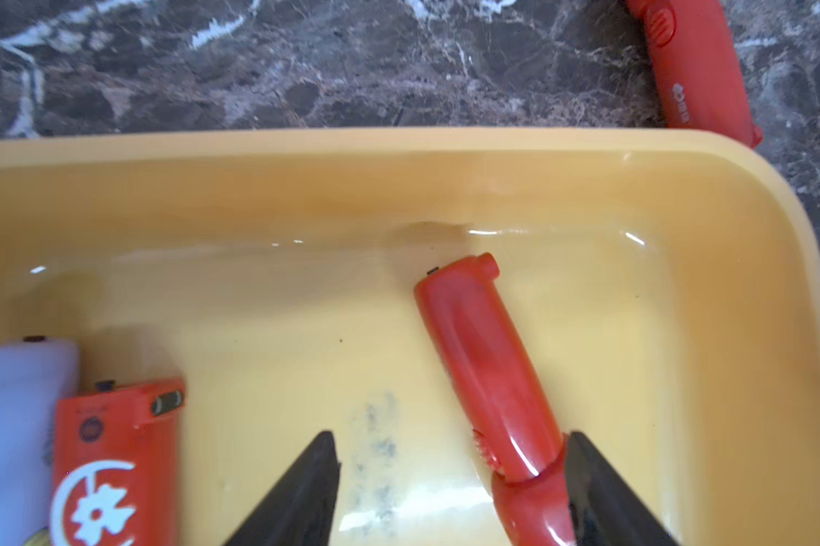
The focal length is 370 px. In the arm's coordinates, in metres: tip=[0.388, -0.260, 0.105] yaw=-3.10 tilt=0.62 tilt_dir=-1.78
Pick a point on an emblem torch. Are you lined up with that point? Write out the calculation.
Emblem torch: pixel (112, 454)
Spot straight below the gripper: (421, 373)
Gap right in the image ≈ -0.116 m
Gap up in the image ≈ -0.017 m
Image right, in the arm's axes = (cos(yaw), sin(yaw)) = (cos(-3.10), sin(-3.10)) = (-0.999, -0.042)
Image up, in the arm's axes = (-sin(yaw), cos(yaw)) = (0.042, -0.999)
Move = gap right × image right + gap up × image up = -0.116 × (-0.999, -0.042) + (-0.017) × (0.042, -0.999) = (0.115, 0.022) m
New position = tip + move = (0.388, -0.260) + (0.115, 0.022) = (0.503, -0.238) m
Distance to move = √(0.115² + 0.022²) = 0.117 m
Lined up (within 0.02 m)? 0.117 ≥ 0.02, so no
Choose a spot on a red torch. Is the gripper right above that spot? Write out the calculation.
Red torch: pixel (488, 368)
Spot straight below the gripper: (421, 373)
Gap right in the image ≈ 0.025 m
Gap up in the image ≈ 0.008 m
Image right, in the arm's axes = (cos(yaw), sin(yaw)) = (cos(-3.10), sin(-3.10)) = (-0.999, -0.042)
Image up, in the arm's axes = (-sin(yaw), cos(yaw)) = (0.042, -0.999)
Move = gap right × image right + gap up × image up = 0.025 × (-0.999, -0.042) + 0.008 × (0.042, -0.999) = (-0.025, -0.009) m
New position = tip + move = (0.388, -0.260) + (-0.025, -0.009) = (0.363, -0.269) m
Distance to move = √((-0.025)² + (-0.009)²) = 0.027 m
Lined up (within 0.02 m)? 0.027 ≥ 0.02, so no
